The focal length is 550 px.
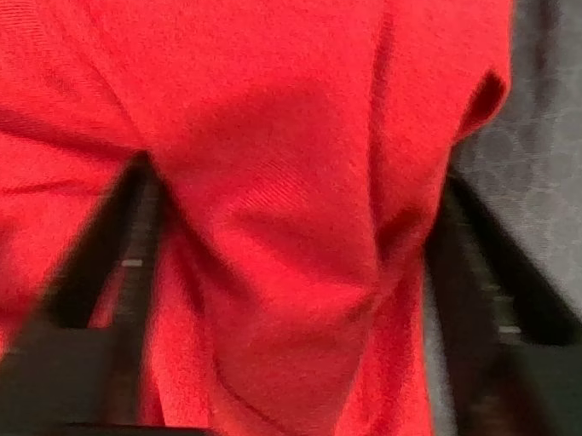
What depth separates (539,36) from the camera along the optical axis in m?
0.110

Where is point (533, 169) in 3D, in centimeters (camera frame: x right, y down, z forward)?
(5.2, -1.1, 12.3)

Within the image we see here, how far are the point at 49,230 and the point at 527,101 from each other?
0.106 metres

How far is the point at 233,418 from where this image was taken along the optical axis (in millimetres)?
121

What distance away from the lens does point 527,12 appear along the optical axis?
109 millimetres

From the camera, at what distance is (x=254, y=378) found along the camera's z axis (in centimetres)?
11.5

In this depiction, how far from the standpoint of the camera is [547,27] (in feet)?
0.358

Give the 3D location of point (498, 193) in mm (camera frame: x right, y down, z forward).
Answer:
(47, -6, 128)

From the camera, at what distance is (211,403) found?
0.399 feet

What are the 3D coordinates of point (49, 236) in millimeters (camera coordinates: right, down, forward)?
(-54, 4, 118)

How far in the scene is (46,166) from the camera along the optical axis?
118mm

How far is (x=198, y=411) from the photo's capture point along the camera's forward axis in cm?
12.2

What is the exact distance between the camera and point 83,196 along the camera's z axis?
11.9 centimetres
